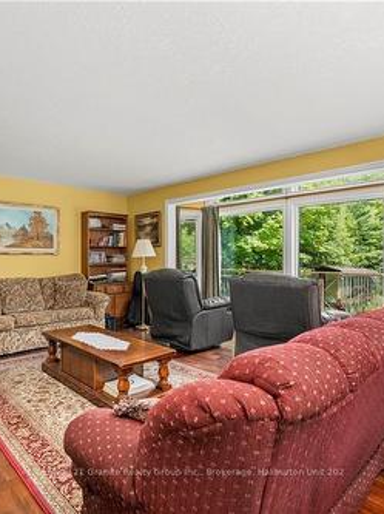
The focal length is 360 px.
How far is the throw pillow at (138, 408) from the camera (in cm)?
134.3
